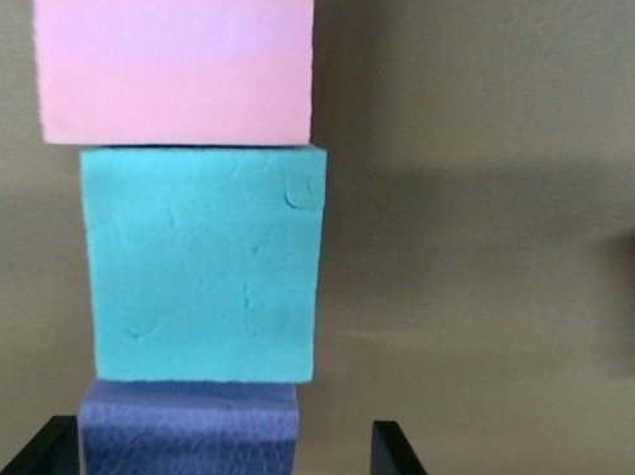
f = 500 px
Would turning the camera to the right make the purple-blue block @ (189, 460) drift toward the edge of the frame?
yes

Using top-left origin pixel coordinates, which of the pink block @ (171, 43) or the purple-blue block @ (189, 460) has the maximum vertical coordinate?
the purple-blue block

